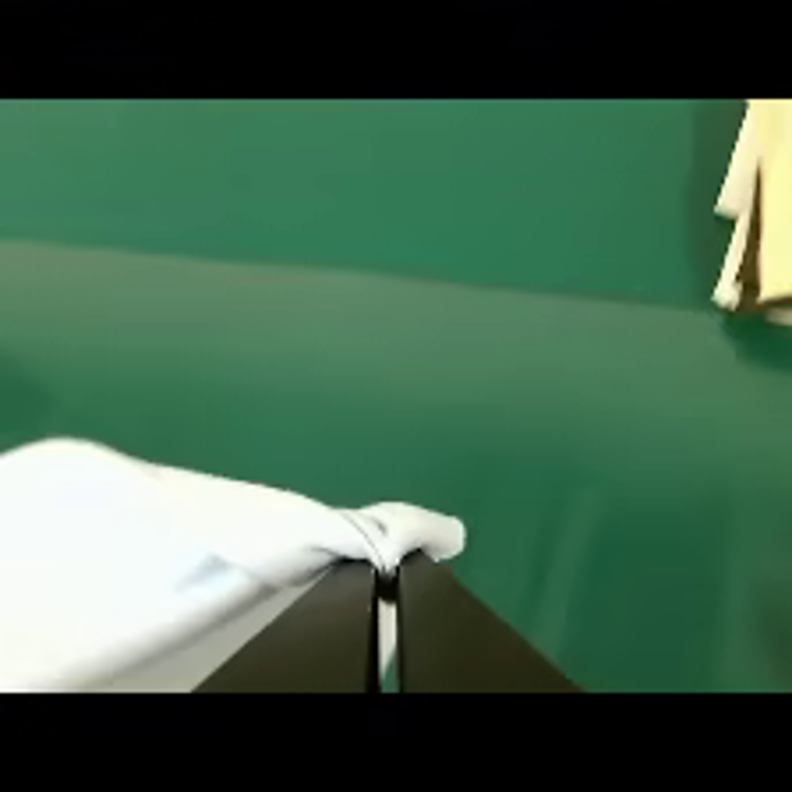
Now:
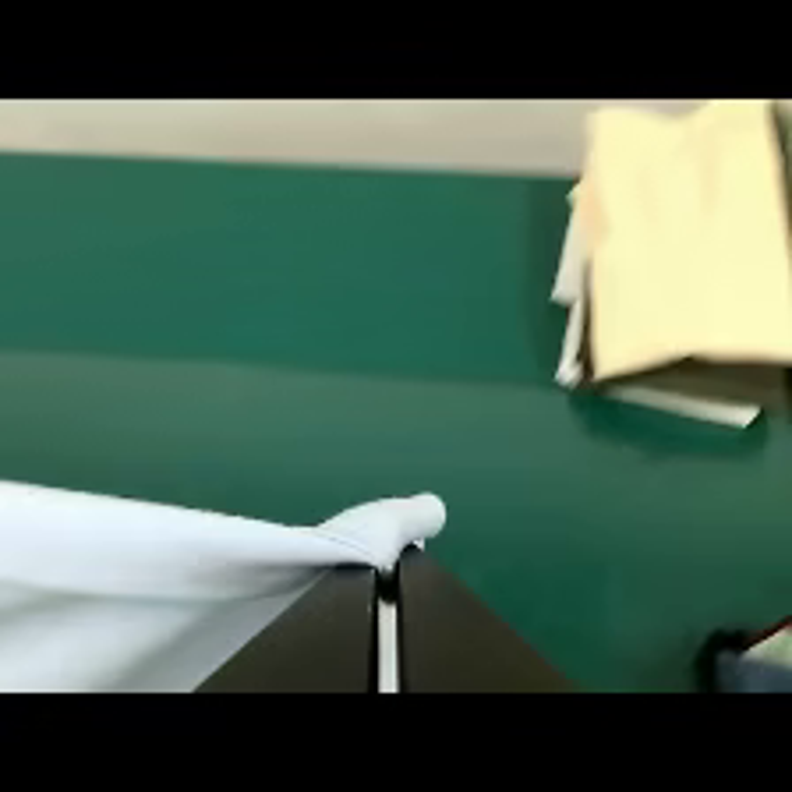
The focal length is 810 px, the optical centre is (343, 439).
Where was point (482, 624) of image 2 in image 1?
on the gripper
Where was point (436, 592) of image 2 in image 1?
on the gripper
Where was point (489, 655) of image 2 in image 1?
on the gripper
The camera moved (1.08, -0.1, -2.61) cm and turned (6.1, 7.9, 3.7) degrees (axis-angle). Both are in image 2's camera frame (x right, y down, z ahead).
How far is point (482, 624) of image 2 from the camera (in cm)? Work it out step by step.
Same point in image 1: it moves with the camera, so can't triangulate
Depth: about 12.6 cm
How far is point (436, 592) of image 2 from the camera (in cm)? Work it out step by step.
Same point in image 1: it moves with the camera, so can't triangulate
Depth: about 14.0 cm
